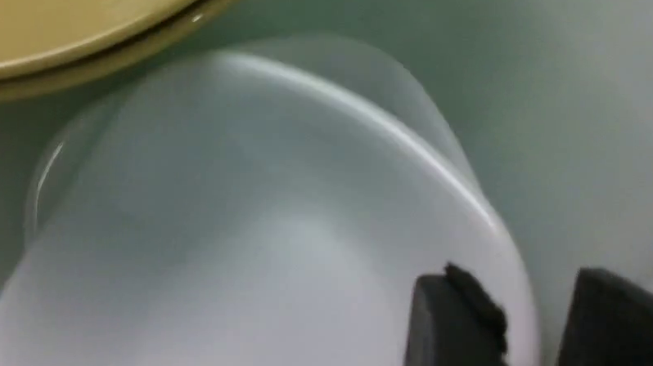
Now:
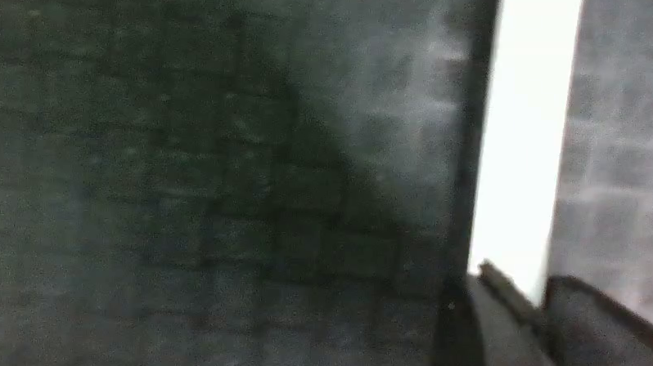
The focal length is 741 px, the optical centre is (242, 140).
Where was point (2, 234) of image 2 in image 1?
out of view
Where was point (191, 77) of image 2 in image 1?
out of view
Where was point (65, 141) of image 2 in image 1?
out of view
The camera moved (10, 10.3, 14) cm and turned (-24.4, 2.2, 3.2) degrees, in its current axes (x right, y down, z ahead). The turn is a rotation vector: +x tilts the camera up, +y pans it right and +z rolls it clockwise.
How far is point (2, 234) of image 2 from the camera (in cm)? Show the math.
Match in image 1: out of view, so can't triangulate
Estimated depth ≈ 13.3 cm
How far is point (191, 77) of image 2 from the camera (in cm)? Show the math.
Match in image 1: out of view, so can't triangulate
Estimated depth ≈ 12.7 cm
